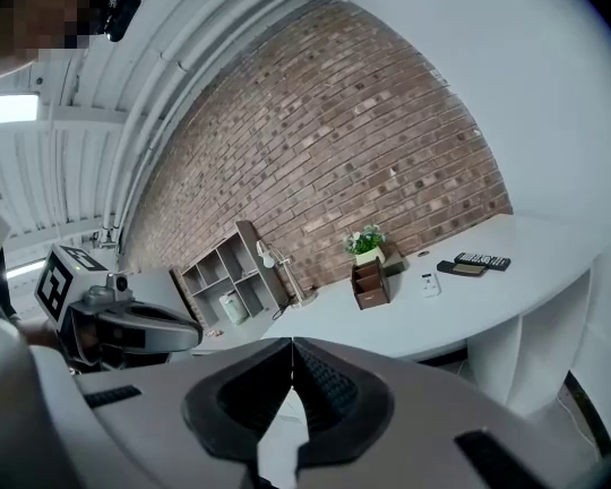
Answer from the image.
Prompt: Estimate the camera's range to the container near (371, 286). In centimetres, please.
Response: Roughly 56.4cm from the viewpoint.

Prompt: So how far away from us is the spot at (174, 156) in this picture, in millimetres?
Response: The depth is 1262mm.

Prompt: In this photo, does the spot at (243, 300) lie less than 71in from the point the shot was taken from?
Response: yes

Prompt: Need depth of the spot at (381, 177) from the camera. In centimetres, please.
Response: Maybe 78.7cm.

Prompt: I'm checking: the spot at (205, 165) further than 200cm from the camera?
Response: no

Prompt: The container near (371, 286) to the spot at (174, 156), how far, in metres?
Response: 1.880m or so.

